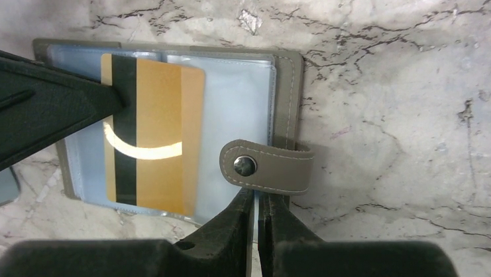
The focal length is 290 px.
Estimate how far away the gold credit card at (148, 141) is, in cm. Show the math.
Real span ≈ 8.3 cm
Edge pixels: (144, 207), (153, 61)
Apparent span = √((153 − 144)² + (207 − 61)²) = 146 px
Distance from the camera = focal length × real span ÷ apparent span = 290 × 8.3 ÷ 146 = 16.5 cm
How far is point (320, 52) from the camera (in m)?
0.125
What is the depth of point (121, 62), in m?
0.145
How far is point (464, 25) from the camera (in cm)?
10.4
